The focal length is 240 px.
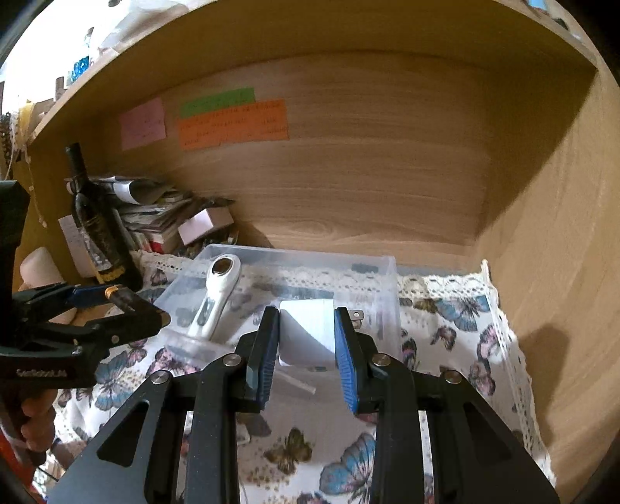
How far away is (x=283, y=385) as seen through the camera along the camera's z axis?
22.2 cm

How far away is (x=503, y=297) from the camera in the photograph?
0.223m

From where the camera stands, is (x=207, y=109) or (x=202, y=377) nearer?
(x=202, y=377)

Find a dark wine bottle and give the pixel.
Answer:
(97, 225)

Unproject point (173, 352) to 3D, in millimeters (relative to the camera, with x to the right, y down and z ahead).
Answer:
(-156, 114, 240)

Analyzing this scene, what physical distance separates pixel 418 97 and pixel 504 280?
0.271 metres

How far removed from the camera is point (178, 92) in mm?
297

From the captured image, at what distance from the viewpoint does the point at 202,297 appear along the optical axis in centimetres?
33.8

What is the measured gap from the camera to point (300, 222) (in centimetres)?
39.9

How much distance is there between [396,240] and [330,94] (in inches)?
9.89

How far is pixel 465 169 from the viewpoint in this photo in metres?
0.280

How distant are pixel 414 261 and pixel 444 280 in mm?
86

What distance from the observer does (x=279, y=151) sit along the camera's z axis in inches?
13.29

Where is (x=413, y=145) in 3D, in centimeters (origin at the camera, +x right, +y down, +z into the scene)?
(15.6, -15.8, 28.8)

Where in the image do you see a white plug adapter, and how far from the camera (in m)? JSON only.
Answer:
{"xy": [305, 330], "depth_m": 0.112}

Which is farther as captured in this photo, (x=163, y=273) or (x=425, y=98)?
(x=163, y=273)

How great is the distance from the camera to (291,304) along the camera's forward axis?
0.119 m

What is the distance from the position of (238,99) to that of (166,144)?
0.564 feet

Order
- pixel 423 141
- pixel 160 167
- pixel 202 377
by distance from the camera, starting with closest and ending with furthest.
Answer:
1. pixel 202 377
2. pixel 423 141
3. pixel 160 167
